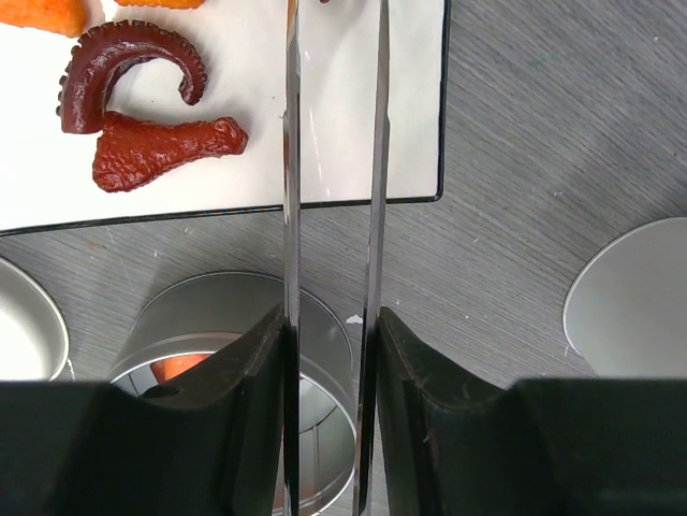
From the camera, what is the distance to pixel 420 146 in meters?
0.183

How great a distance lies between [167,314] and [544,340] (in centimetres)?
22.6

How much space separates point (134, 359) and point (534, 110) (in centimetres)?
21.4

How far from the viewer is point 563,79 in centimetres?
19.3

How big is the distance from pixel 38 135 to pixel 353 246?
0.493 feet

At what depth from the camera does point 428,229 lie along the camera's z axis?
225 millimetres

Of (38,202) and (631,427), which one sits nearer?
(631,427)

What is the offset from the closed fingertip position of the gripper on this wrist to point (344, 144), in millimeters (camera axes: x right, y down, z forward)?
(5, -69, 35)

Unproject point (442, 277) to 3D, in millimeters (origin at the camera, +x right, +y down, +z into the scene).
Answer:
(60, 9, 240)

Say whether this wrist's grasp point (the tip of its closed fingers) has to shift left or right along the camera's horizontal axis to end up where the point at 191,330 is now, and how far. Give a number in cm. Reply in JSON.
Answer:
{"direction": "left", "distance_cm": 6.2}

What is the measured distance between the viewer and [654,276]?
22.1 centimetres

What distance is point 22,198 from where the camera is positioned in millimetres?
180

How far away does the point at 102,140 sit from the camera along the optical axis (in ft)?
0.536

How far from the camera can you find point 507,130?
0.203m

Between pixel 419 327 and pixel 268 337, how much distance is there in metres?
0.164

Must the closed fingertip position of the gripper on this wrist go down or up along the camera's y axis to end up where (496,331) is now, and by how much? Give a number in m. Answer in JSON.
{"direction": "down", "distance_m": 0.025}

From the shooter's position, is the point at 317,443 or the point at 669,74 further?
the point at 317,443

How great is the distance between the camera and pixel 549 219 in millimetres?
227

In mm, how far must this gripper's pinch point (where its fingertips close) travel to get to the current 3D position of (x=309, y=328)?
79

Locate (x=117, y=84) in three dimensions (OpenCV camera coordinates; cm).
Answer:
(-9.0, -7.3, 17.0)

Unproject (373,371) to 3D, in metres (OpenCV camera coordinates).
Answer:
(0.009, 0.026, 0.103)

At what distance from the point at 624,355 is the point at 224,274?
0.707 feet

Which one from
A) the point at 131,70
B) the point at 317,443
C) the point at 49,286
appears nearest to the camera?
the point at 131,70

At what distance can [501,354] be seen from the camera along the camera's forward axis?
0.271 meters

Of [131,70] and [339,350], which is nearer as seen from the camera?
[131,70]

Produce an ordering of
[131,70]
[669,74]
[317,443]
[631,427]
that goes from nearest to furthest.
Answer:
[631,427] < [131,70] < [669,74] < [317,443]

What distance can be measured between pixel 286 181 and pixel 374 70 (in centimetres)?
6.0
